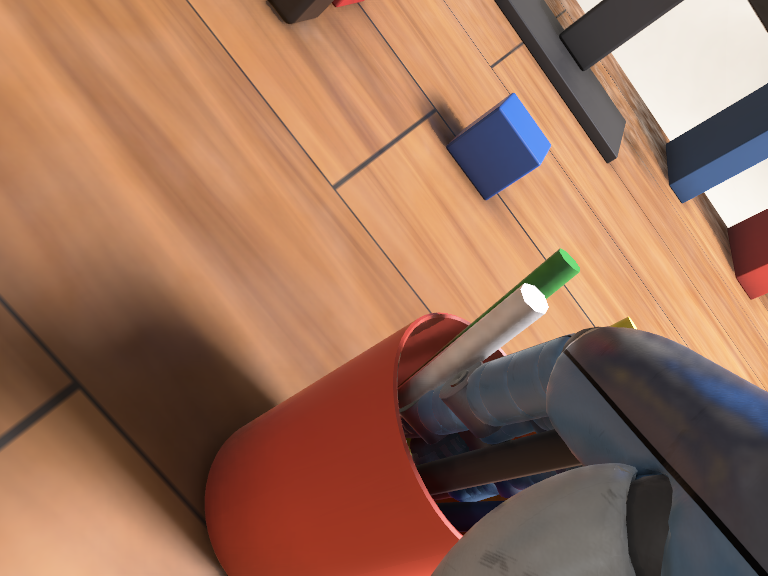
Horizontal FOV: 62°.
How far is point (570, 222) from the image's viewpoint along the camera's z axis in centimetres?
59.5

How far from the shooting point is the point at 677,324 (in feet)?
2.30

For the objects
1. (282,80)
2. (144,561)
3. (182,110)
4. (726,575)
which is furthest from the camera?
(282,80)

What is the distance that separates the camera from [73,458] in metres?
0.18

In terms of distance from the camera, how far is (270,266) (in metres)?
0.28

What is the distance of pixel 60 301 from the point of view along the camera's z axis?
0.663 feet

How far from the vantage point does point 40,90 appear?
0.764 ft

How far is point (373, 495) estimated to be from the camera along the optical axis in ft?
0.51

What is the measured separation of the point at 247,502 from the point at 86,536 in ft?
0.14

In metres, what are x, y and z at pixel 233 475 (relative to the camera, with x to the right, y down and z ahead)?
(-0.046, 0.057, 0.197)

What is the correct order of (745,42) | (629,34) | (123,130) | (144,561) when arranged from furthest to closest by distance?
(745,42) → (629,34) → (123,130) → (144,561)

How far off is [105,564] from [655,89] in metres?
2.23

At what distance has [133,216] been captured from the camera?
0.779 feet

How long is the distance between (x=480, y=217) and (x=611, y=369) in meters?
0.36

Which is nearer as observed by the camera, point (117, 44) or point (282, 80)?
point (117, 44)

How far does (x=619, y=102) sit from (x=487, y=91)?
54.9 cm

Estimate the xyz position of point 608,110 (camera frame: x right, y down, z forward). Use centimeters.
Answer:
(30.5, -24.1, 87.5)

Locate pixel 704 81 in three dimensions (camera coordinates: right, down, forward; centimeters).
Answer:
(99.9, -64.4, 200.5)

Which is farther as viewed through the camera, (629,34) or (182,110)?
(629,34)

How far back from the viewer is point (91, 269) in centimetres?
21.5

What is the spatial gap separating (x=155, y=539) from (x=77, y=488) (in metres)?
0.03

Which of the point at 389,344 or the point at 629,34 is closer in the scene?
the point at 389,344

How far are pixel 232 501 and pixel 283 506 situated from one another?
2.4 centimetres
